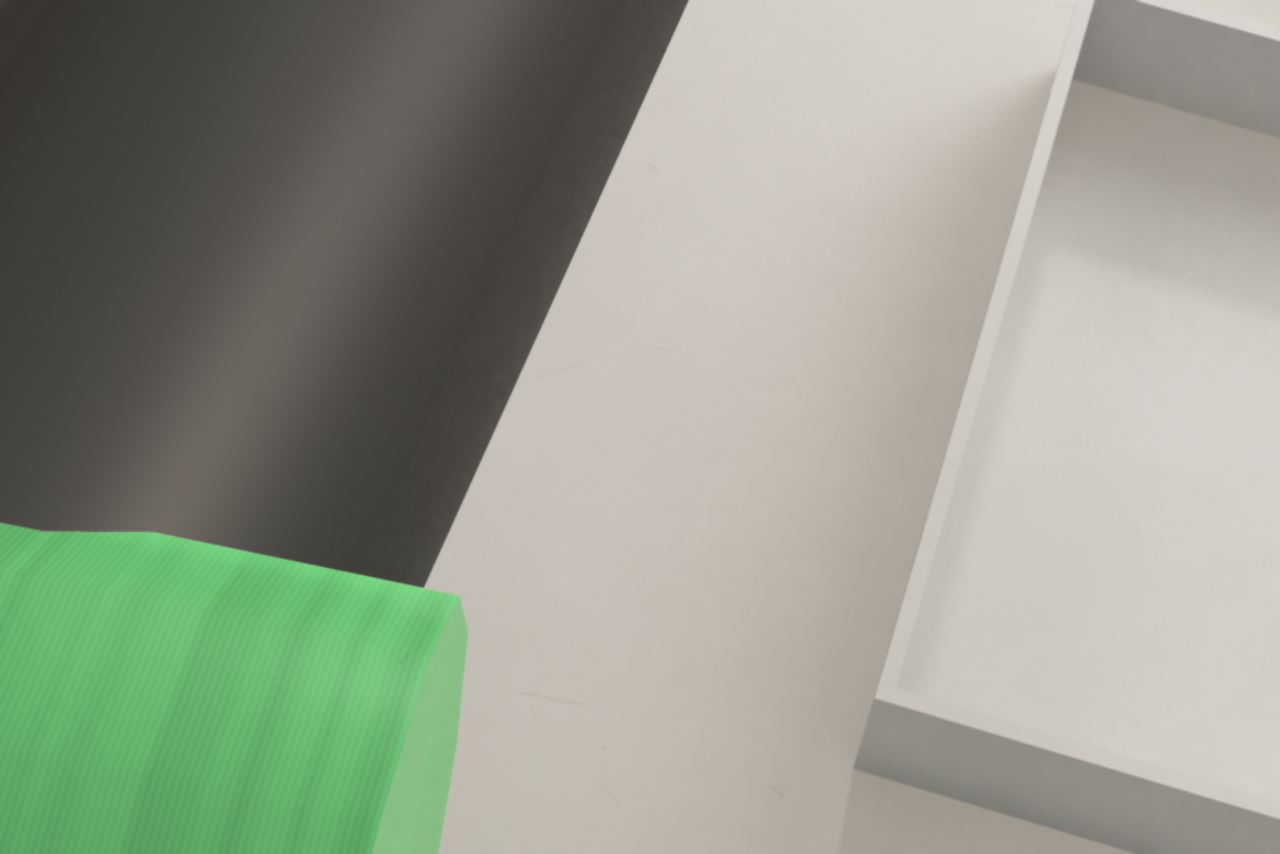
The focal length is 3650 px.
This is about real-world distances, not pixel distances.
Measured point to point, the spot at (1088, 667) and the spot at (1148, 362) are 3.4in apart.
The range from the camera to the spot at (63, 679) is 11.9in.
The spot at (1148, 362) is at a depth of 36.7in.
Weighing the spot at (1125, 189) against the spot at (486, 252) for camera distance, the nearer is the spot at (486, 252).
